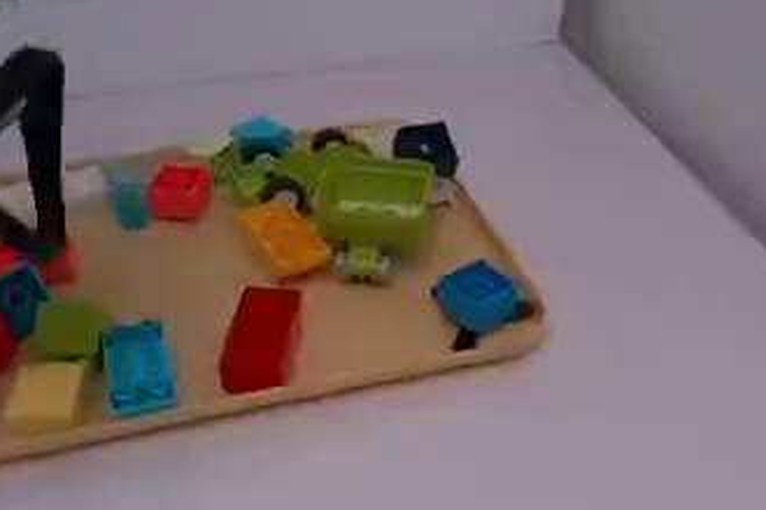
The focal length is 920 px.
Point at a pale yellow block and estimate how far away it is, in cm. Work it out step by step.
Position in the image: (45, 394)
Edge pixels: (10, 395), (80, 395)
Apparent size = 80 - 10 = 70 px
True size: about 3.4 cm
Distance = focal length * true size / apparent size = 920 * 3.4 / 70 = 44.7 cm
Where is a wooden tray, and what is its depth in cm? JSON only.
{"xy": [180, 273], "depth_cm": 54.8}
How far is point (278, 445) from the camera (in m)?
0.448
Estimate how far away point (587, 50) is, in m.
0.815
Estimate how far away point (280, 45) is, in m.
0.757
